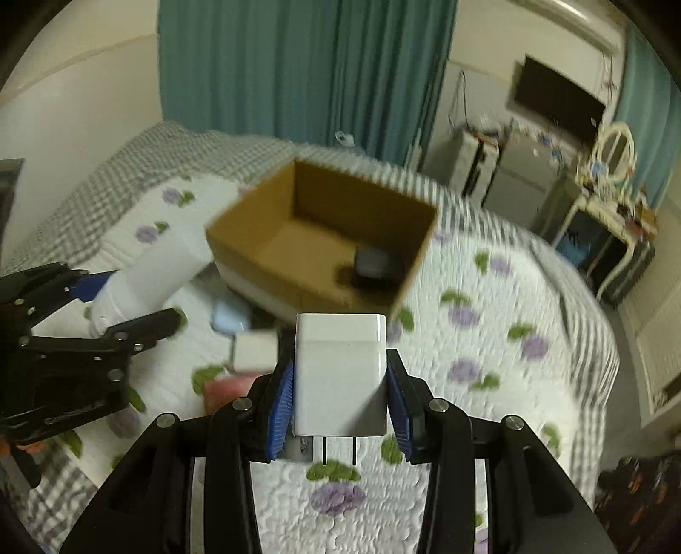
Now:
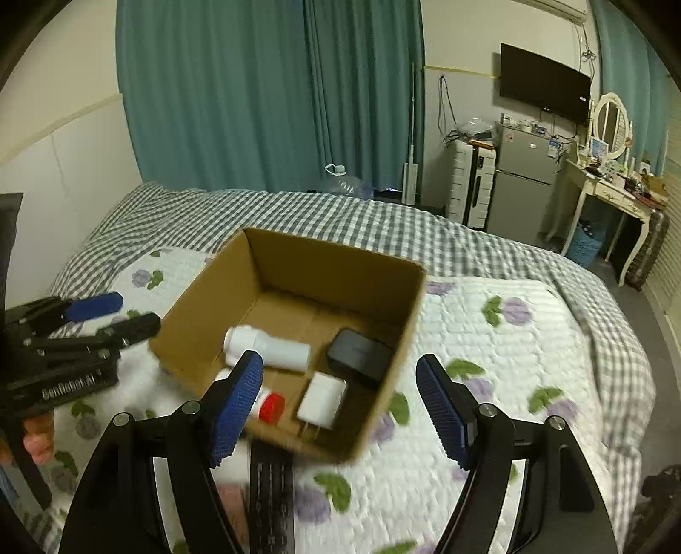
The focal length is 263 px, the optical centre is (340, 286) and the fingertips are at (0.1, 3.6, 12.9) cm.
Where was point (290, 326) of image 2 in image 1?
[317, 246]
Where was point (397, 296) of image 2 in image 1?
[412, 231]
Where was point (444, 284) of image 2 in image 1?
[444, 234]
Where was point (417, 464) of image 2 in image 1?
[419, 364]
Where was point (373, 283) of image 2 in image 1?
[395, 217]
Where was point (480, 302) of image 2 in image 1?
[472, 252]
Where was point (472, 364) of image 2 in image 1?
[463, 296]
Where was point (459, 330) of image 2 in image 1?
[454, 270]
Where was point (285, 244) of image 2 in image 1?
[327, 178]
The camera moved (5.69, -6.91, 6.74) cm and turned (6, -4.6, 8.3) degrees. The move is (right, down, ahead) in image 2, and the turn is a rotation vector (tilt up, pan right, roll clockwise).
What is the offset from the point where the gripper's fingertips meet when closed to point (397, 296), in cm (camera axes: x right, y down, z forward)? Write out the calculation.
Match in image 1: (412, 231)
Lens distortion: too large to triangulate
Depth ≈ 28.3 cm
Right of the camera = (x - centre x) · depth / focal length = (397 - 340) · 28.3 / 263 = 6.1 cm
Down from the camera = (y - centre y) · depth / focal length = (296 - 286) · 28.3 / 263 = 1.1 cm
From the fingertips = (right, down, depth) - fingertips = (6.1, 1.1, 28.3) - (0.1, 3.6, 12.9) = (6.0, -2.5, 15.4) cm
Is that point where the fingertips would close? no
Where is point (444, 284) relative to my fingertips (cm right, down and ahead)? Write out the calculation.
Match in image 1: (444, 234)
Lens distortion: too large to triangulate
Depth ≈ 34.9 cm
Right of the camera ≈ 14.6 cm
Down from the camera ≈ -0.3 cm
From the fingertips = (right, down, depth) - fingertips = (14.6, -0.3, 34.9) - (0.1, 3.6, 12.9) = (14.5, -3.9, 22.0) cm
Is that point where the fingertips would close? no
